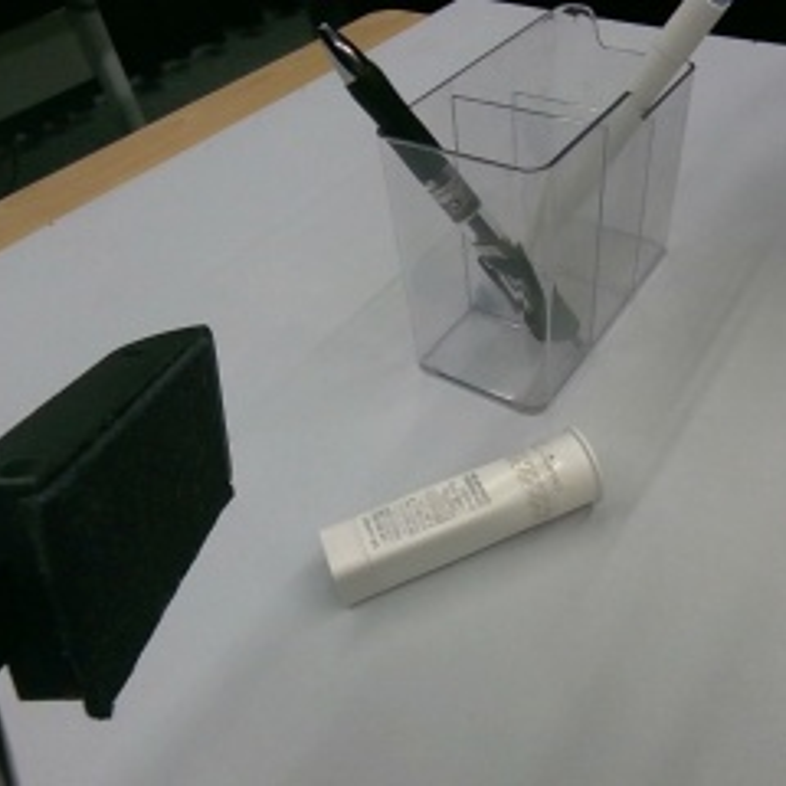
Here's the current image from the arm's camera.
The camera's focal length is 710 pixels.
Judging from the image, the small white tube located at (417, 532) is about 3.4 inches long.
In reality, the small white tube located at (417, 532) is 0.9 inches wide.
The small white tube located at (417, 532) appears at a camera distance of 8.5 inches.
